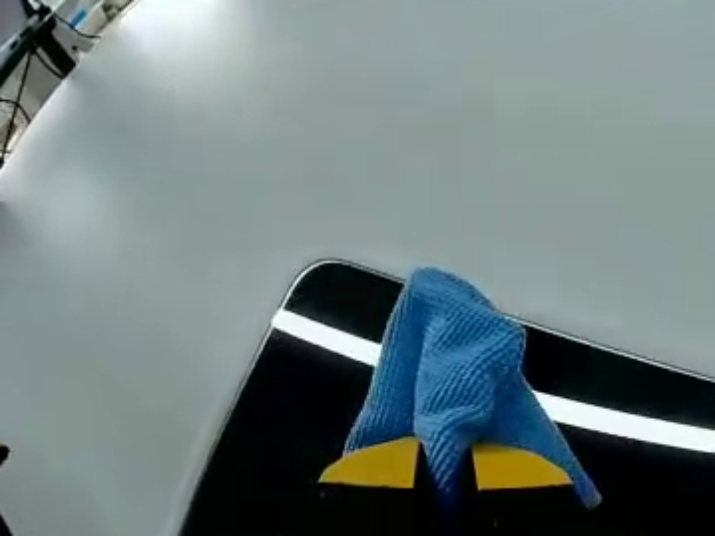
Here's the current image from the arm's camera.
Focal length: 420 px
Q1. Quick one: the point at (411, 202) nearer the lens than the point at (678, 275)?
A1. No

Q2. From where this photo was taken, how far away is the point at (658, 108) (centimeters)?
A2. 16 cm

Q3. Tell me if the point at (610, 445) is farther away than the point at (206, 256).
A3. No

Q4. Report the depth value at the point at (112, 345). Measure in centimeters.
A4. 20 cm

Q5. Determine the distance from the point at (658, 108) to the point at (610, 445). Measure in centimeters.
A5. 17 cm

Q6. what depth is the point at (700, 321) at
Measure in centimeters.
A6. 12 cm

